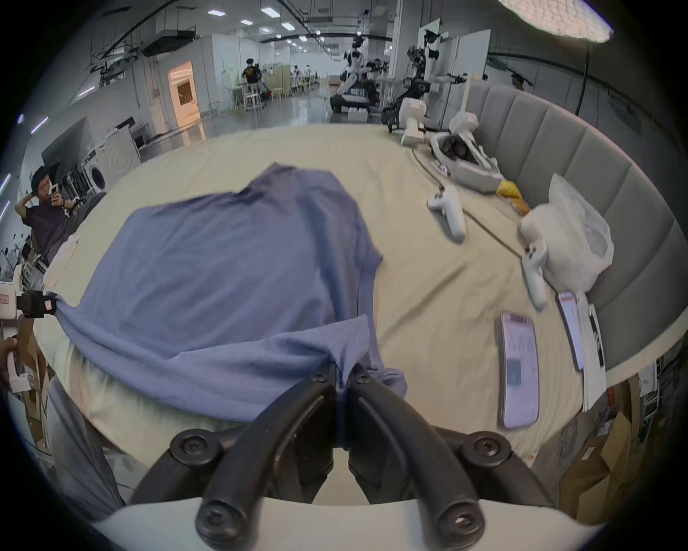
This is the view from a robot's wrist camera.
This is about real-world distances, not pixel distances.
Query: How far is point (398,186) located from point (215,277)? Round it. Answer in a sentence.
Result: In the real scene, point (398,186) and point (215,277) are separated by 0.41m, point to point.
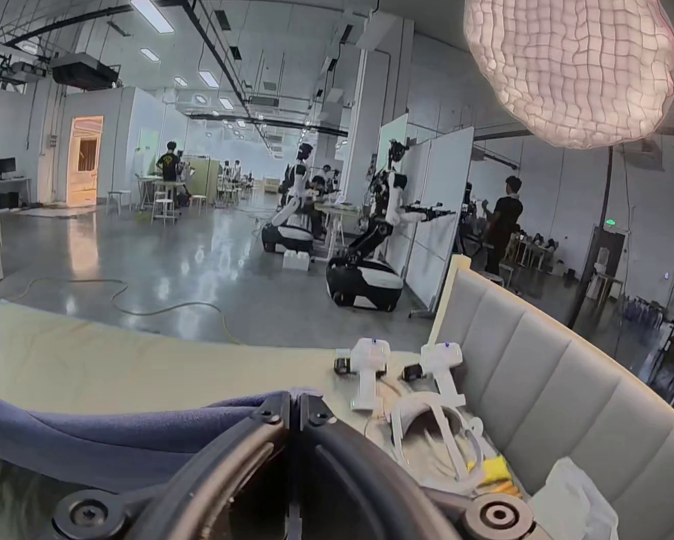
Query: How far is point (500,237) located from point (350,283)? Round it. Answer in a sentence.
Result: In the real scene, point (500,237) and point (350,283) are separated by 2.32m, point to point.
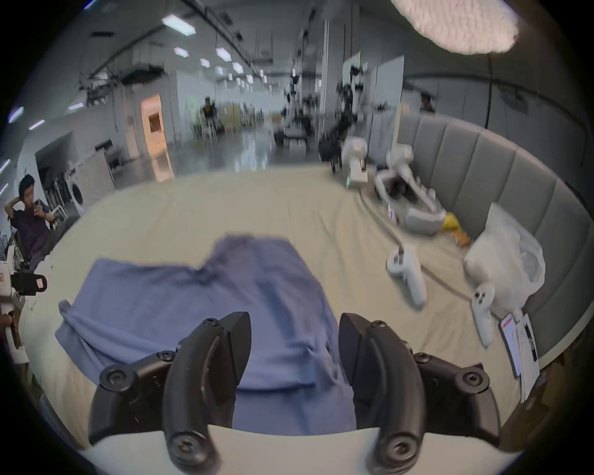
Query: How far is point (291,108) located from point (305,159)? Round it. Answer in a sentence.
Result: In the real scene, point (291,108) and point (305,159) are separated by 1.39m, point to point.
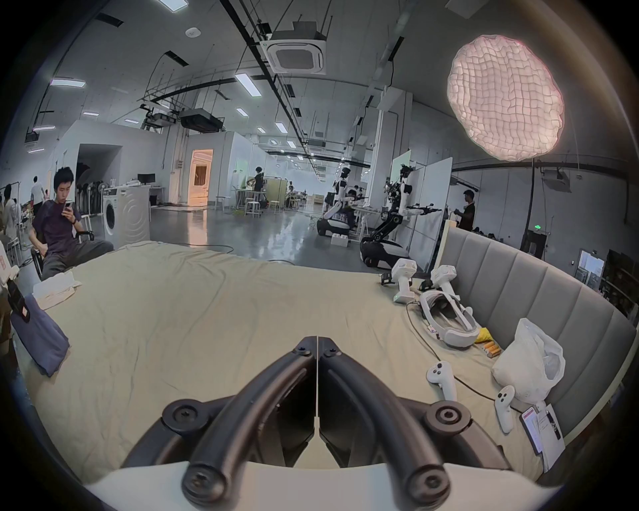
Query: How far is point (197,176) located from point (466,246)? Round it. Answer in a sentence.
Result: In the real scene, point (197,176) and point (466,246) are separated by 8.26m, point to point.
